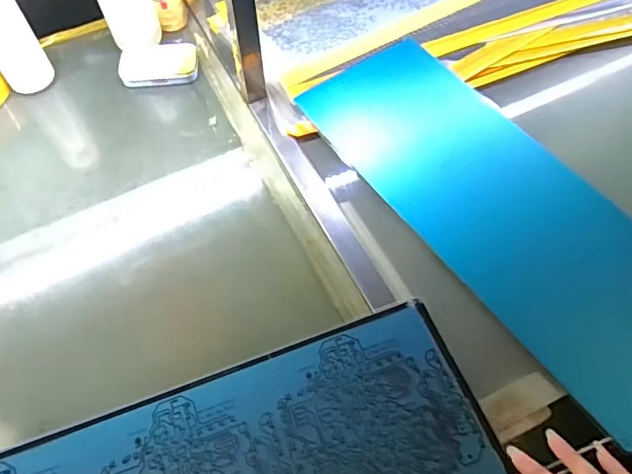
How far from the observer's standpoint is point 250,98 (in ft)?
2.220

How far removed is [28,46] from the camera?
65.9cm

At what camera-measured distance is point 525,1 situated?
0.765 metres

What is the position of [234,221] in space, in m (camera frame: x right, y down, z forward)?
(-0.097, -0.018, 0.579)

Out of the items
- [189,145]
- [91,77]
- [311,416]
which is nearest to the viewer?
[311,416]

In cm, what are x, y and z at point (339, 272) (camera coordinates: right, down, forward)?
(2.6, 4.0, 54.8)

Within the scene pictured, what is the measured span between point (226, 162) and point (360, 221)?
190 mm

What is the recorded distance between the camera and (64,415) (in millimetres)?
476

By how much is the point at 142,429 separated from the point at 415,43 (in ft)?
2.038

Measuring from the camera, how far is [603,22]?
73.3 centimetres

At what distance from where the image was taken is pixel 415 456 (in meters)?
0.453

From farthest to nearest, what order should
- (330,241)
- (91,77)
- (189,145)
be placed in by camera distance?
(91,77), (189,145), (330,241)

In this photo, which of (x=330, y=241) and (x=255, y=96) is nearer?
(x=330, y=241)

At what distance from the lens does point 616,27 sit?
73.1 centimetres

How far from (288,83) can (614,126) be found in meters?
1.095

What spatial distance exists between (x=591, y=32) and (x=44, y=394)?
844 mm

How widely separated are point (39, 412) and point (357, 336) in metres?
0.330

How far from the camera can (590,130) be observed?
4.675ft

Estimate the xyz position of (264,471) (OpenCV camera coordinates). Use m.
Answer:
(-0.047, 0.212, 0.443)

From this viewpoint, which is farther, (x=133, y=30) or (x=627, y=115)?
(x=627, y=115)

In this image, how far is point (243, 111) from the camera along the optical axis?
670 mm

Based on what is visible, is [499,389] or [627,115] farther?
[627,115]

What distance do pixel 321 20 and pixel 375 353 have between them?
0.520 m
